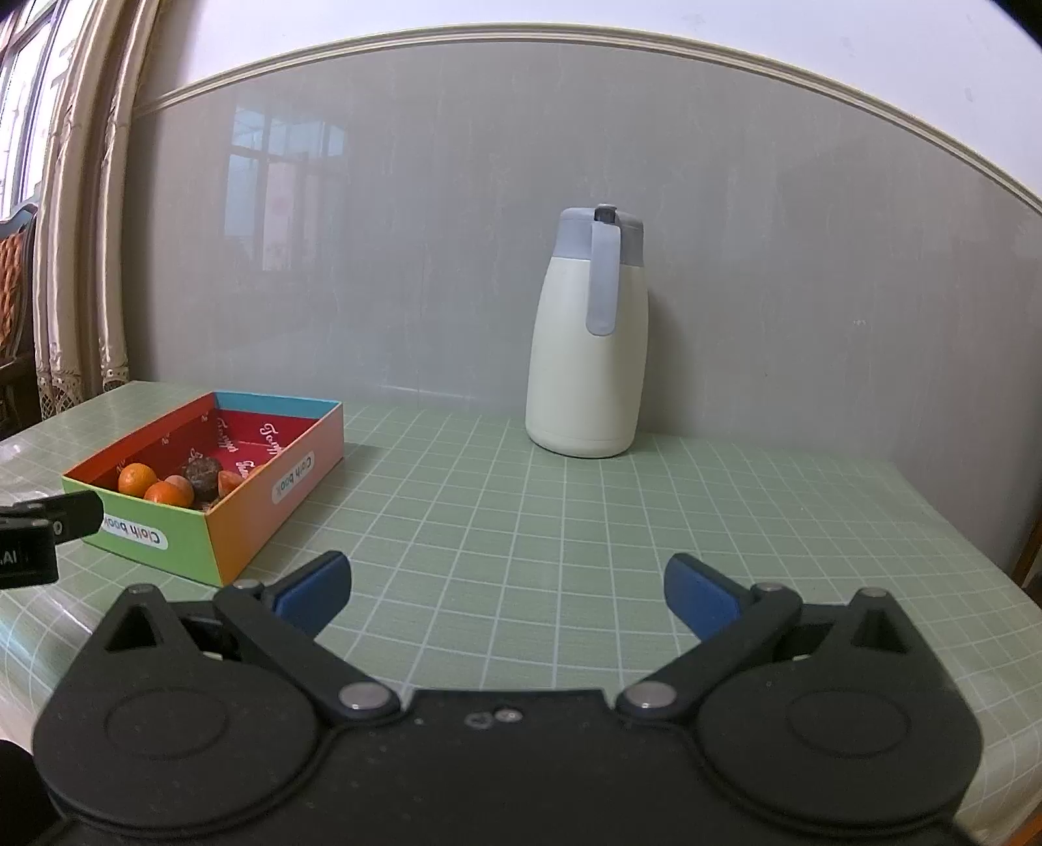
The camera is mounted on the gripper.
Query: With a dark bar growing down from the image's top, would the orange @ <139, 477> stay uncovered longer than the white jug?
Result: Yes.
Query: An arrow in the image starts at the orange @ <139, 477> and ends at the white jug. Ignoring vertical movement, which way does it point, right or left?
Result: Right.
Query: Scanning the image from right to left, is the white jug passed before the orange @ <139, 477>?
Result: Yes.
Query: After turning the picture upside down, would the white jug end up nearer the top edge than the orange @ <139, 477>?
Result: No.
